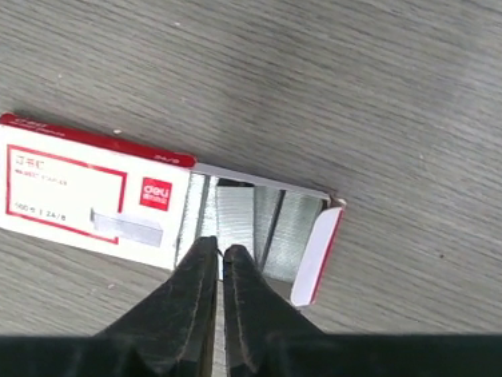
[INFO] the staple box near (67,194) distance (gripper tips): 60 millimetres
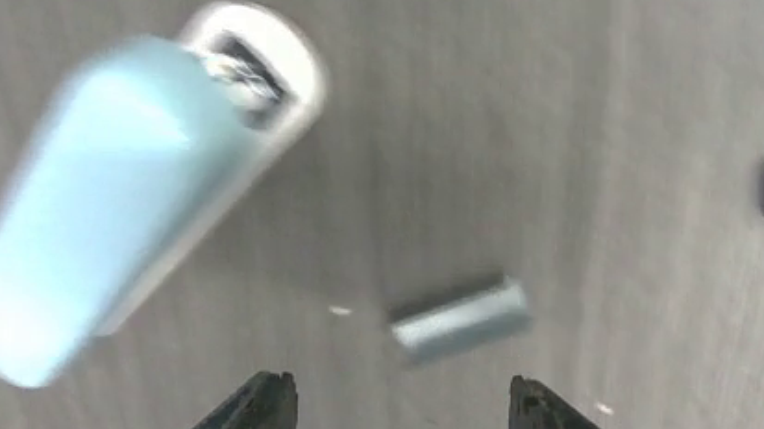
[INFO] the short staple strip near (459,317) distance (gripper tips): 40 millimetres
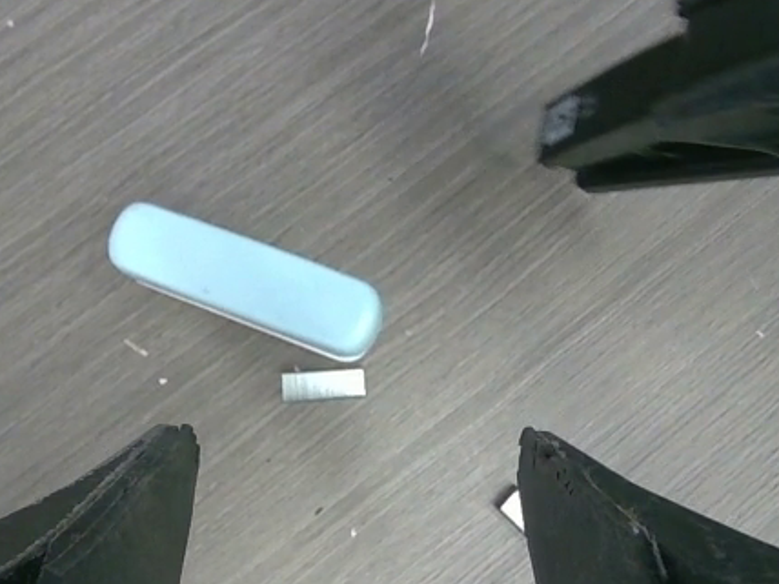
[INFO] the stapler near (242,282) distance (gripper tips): 120 millimetres
